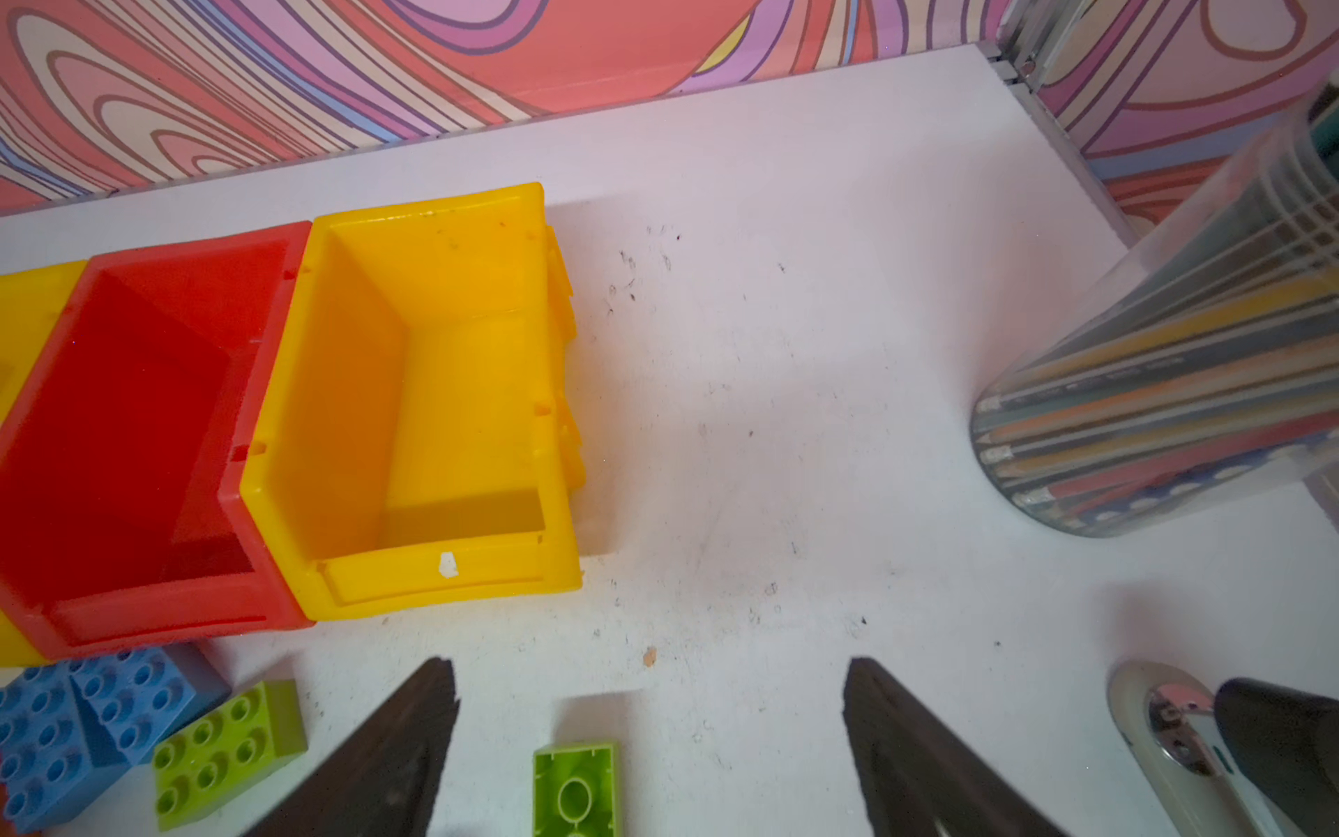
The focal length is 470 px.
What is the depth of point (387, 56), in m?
0.38
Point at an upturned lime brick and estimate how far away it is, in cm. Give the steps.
Position in the image: (575, 786)
Edge pixels: (533, 789), (618, 789)
Size in pixels = 618 - 533 = 85 px
Physical size ~ 3.4 cm
Distance = focal length * physical size / size in pixels = 470 * 3.4 / 85 = 18.8 cm
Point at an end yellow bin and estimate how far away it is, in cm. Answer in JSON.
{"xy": [434, 579], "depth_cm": 20.5}
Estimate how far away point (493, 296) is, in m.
0.29
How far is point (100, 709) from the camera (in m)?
0.21
